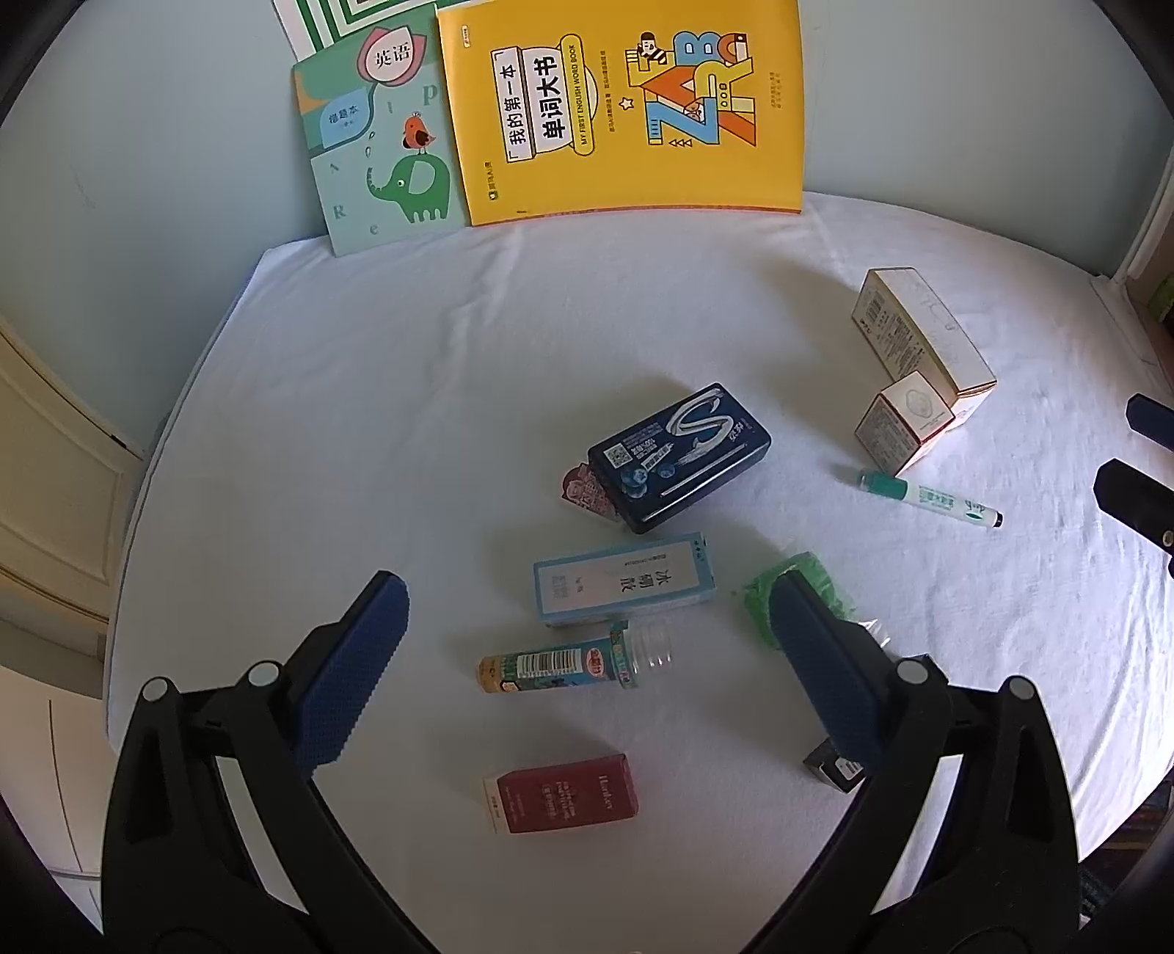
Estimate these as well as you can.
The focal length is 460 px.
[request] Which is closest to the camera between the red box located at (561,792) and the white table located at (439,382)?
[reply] The red box
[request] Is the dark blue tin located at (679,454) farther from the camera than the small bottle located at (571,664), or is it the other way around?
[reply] The dark blue tin
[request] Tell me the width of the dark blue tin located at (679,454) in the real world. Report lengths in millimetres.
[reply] 54 mm
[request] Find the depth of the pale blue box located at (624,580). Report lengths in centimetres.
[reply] 20.2 cm
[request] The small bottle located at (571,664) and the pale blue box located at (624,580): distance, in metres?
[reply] 0.046 m
